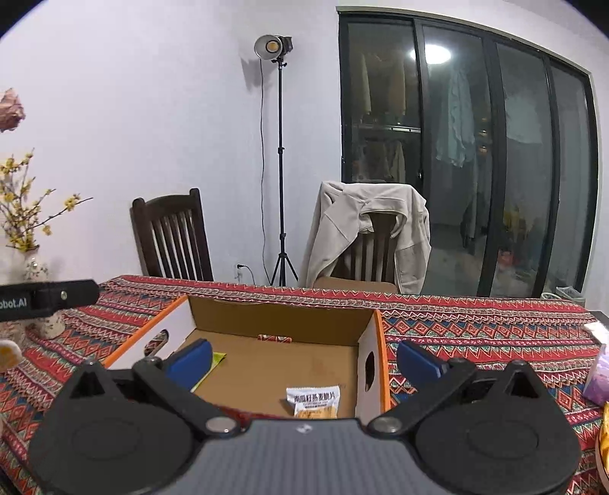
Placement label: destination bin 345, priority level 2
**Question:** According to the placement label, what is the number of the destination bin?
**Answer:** Bin 345

**Question:** the depth at the spot at (231, 248)? (Unit: millimeters)
**Answer:** 1529 mm.

**Question:** i need the depth for the spot at (92, 203)
(Unit: millimeters)
**Answer:** 627 mm.

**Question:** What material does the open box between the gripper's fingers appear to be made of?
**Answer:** The box appears to be made of cardboard.

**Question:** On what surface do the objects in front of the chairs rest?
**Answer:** A table with a patterned cloth

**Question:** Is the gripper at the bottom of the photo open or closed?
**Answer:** It is open.

**Question:** Nearer to camera: the white snack packet near (314, 402), or the spot at (440, 221)?
**Answer:** The white snack packet near (314, 402).

